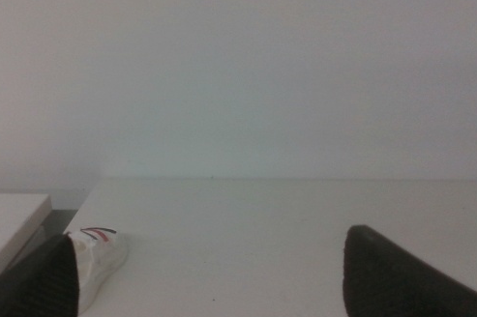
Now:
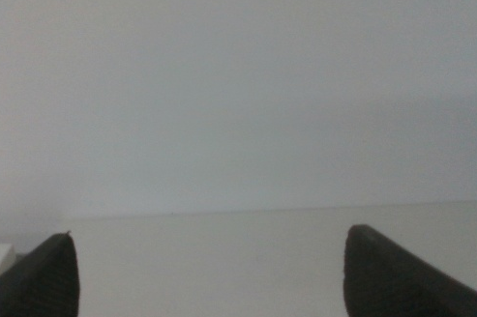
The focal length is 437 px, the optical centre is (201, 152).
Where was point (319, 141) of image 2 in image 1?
[376, 102]
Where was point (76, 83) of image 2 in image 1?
[124, 26]
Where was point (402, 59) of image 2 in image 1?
[476, 13]
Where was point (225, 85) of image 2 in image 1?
[279, 35]
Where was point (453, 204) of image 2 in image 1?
out of view
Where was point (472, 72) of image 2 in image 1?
out of view
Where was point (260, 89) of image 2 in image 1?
[316, 40]
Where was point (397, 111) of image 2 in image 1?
[465, 72]
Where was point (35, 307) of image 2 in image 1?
on the gripper
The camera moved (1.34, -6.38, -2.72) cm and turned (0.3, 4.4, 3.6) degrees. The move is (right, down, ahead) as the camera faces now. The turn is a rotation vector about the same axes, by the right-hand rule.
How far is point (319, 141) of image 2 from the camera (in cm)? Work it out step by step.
Match in image 1: (376, 102)
Lens distortion: small
Corrected for the turn = (376, 102) rotated by (-0.3, -4.4, -3.6) degrees = (335, 96)
Parallax in y = 96 − 141 = -45 px
Pixels from centre = 96 − 152 = -56 px
Depth = (focal length × move down − pixels from centre × move ahead) / parallax = (437 × (-6.38) − (-56) × (-2.72)) / (-45) = (-2788.06 − 152.32) / (-45) = -2940.38 / (-45) = 65.3 cm
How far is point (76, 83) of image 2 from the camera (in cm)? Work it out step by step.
Match in image 1: (124, 26)
Lens distortion: small
Corrected for the turn = (124, 26) rotated by (-0.3, -4.4, -3.6) degrees = (81, 33)
Parallax in y = 33 − 83 = -50 px
Pixels from centre = 33 − 152 = -119 px
Depth = (focal length × move down − pixels from centre × move ahead) / parallax = (437 × (-6.38) − (-119) × (-2.72)) / (-50) = (-2788.06 − 323.68) / (-50) = -3111.74 / (-50) = 62.2 cm
